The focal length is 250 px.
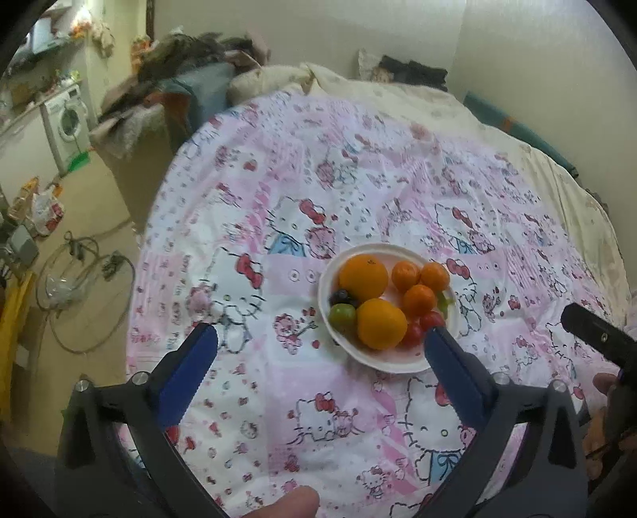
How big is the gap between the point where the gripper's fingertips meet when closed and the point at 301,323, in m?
0.16

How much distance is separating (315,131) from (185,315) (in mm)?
508

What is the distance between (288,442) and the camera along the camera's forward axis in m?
0.18

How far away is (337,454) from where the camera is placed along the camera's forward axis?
187mm

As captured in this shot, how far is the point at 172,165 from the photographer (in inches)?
13.61

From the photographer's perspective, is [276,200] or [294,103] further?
[294,103]

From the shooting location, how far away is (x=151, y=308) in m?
0.27

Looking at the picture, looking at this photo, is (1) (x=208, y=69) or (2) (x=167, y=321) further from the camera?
(1) (x=208, y=69)

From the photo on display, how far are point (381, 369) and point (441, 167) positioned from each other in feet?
1.68

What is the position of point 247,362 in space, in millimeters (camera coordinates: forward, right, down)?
(222, -73, 107)

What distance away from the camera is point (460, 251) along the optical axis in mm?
391

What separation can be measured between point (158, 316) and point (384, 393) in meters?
0.29

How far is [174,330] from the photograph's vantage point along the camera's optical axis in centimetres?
24.7

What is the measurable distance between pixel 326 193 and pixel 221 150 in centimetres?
22.1

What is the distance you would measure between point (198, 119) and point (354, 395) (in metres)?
0.52

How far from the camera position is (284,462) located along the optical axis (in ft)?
0.56

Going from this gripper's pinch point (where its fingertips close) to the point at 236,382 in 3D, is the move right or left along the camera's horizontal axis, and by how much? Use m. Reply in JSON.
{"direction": "left", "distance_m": 0.082}

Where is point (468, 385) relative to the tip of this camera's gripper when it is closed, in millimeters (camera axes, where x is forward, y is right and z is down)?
(-67, 51, 9)

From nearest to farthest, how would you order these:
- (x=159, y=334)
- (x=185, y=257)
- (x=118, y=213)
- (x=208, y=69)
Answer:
(x=159, y=334), (x=185, y=257), (x=208, y=69), (x=118, y=213)

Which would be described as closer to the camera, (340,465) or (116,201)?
(340,465)

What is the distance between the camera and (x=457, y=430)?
19.7 centimetres

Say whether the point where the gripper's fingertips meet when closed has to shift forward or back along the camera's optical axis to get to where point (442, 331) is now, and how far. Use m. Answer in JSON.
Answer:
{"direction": "back", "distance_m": 0.034}

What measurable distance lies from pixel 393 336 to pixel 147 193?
2.755 ft

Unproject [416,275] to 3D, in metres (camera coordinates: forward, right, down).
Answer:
(0.321, 0.133, 0.028)

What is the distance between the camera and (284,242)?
34.6cm

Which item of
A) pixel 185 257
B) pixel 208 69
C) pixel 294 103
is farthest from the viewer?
pixel 294 103

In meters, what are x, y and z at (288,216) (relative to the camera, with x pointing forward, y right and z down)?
(0.384, -0.050, -0.062)
